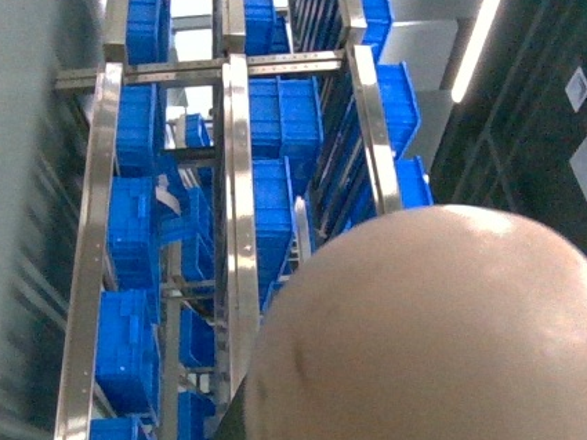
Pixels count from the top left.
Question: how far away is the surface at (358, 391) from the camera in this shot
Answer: ~6.8 centimetres

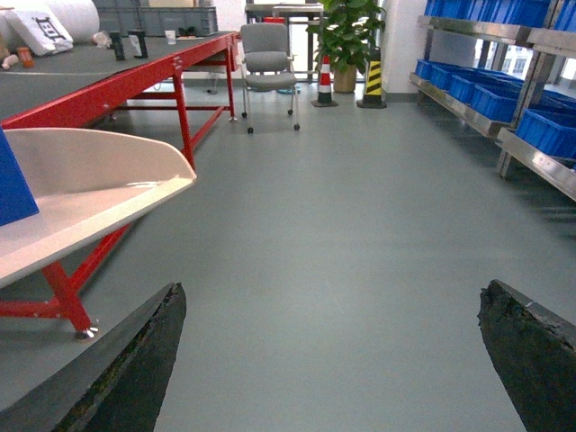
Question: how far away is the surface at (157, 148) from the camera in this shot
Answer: ~29.8 centimetres

